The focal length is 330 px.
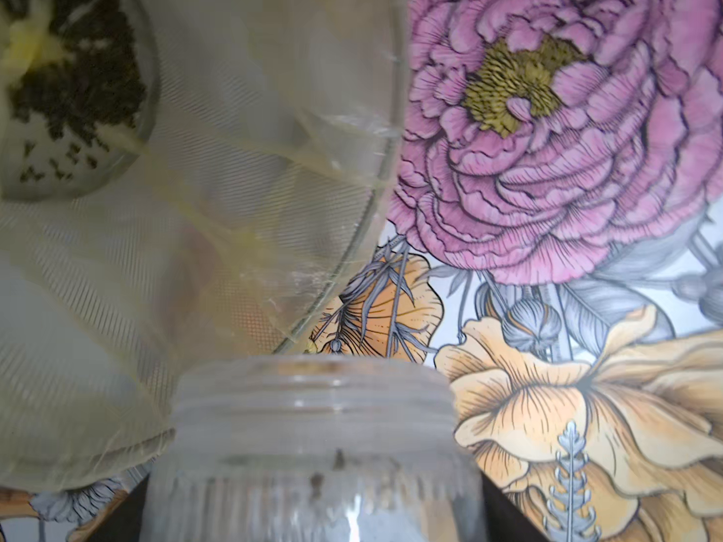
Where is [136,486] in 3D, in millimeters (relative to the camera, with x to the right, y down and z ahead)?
(-59, 53, 77)

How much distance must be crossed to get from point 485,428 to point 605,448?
0.103 meters

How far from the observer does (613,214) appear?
0.346m

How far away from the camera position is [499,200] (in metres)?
0.375

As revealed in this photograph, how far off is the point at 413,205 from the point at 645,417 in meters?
0.287

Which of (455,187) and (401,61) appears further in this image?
(455,187)

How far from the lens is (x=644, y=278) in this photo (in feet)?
1.111

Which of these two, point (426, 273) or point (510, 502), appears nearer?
point (510, 502)

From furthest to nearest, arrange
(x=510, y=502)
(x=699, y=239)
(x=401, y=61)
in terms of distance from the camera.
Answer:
(x=699, y=239)
(x=401, y=61)
(x=510, y=502)

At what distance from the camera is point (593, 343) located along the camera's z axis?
350 millimetres

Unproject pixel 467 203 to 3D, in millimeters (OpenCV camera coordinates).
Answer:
(111, -67, 384)

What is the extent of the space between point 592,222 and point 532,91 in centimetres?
13.4

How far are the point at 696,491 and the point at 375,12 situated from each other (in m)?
0.444

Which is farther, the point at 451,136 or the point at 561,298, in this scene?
the point at 451,136

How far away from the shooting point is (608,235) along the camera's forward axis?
34.7cm

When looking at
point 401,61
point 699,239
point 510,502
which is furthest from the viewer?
point 699,239

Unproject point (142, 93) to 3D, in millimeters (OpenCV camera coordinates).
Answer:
(-226, -170, 322)

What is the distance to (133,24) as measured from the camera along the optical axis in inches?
11.45

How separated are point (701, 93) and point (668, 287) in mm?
153

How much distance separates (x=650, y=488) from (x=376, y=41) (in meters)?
0.424

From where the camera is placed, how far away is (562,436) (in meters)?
0.356

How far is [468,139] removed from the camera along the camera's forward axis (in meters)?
0.383

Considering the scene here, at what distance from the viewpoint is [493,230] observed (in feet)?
1.235
